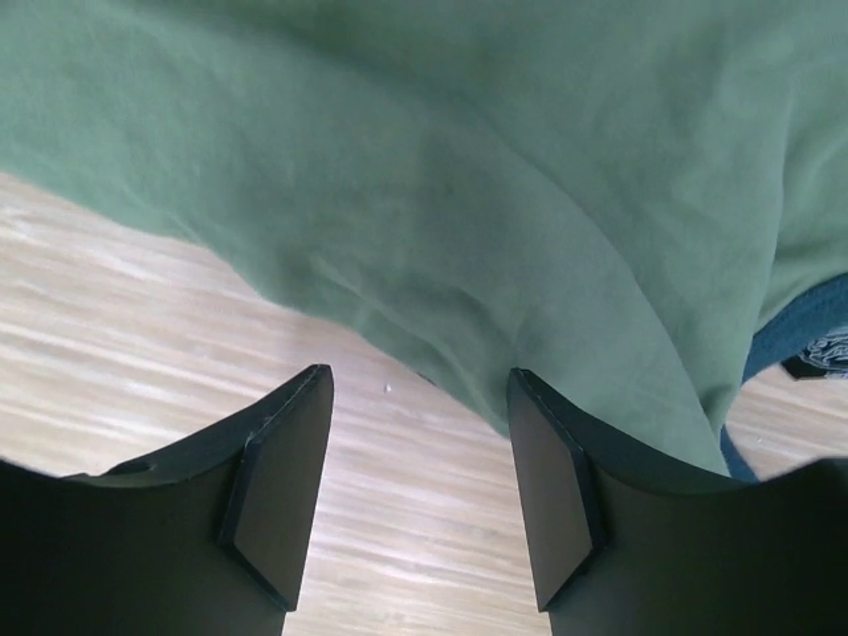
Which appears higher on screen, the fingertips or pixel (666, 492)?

In the 2D image, the fingertips appear higher than pixel (666, 492).

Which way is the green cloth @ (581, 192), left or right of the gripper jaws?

Right, no doubt.

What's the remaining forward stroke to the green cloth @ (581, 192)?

36 millimetres forward.

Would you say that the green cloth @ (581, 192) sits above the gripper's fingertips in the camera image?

Yes.

